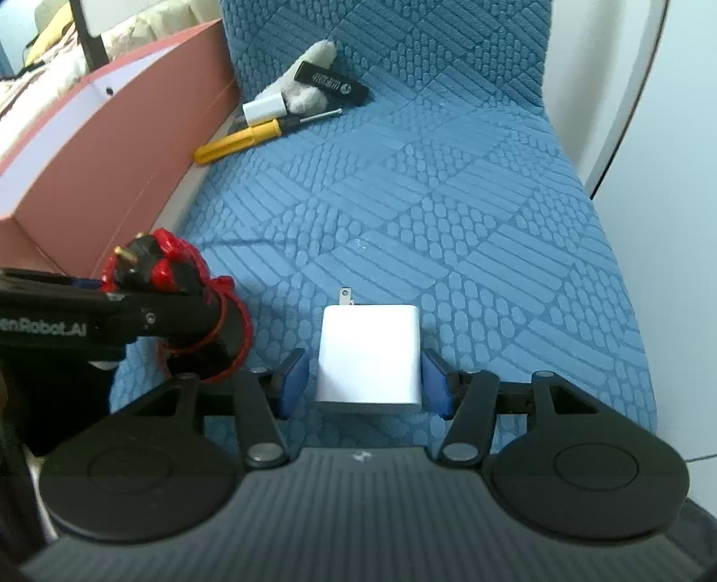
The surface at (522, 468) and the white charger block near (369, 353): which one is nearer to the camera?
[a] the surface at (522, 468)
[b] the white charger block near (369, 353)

[a]

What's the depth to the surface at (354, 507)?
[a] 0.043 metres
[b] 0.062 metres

[a]

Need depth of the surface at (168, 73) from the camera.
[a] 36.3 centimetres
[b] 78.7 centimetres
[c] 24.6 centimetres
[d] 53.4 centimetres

[c]

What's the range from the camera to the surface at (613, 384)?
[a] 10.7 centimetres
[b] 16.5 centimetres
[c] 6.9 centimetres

[b]

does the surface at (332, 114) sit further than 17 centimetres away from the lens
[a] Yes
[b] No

[a]

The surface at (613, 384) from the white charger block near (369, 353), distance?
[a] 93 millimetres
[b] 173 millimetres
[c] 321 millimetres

[b]

